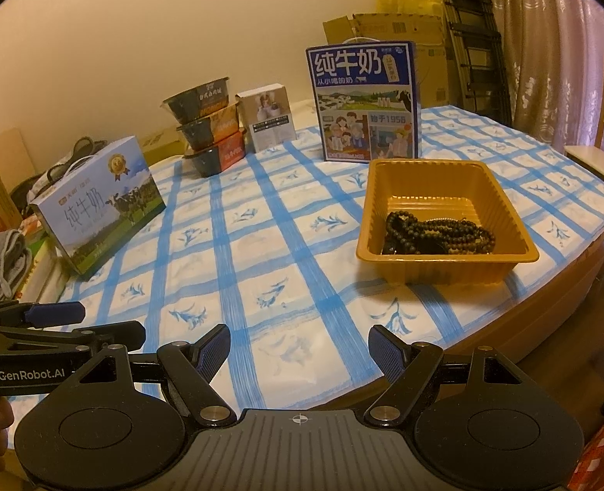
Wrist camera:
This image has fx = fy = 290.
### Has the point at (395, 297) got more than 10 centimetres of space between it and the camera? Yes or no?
yes

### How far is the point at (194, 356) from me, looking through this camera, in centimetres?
8.5 centimetres

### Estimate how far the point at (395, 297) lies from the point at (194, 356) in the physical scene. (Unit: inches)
11.1 inches

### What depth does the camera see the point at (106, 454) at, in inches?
1.4 inches

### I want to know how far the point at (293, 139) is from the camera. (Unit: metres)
0.858 metres

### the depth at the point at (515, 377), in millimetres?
60 millimetres

